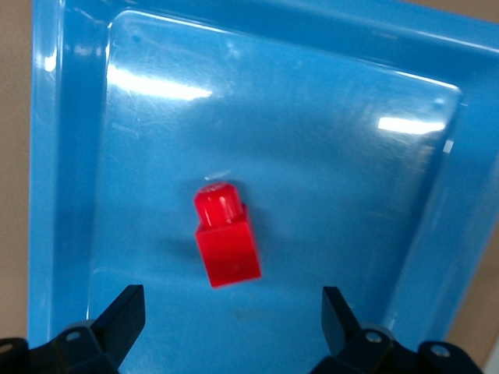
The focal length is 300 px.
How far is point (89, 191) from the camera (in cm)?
18.3
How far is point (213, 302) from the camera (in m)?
0.214
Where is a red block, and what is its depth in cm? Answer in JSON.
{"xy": [224, 243], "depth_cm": 17.2}
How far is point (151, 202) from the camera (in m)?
0.192
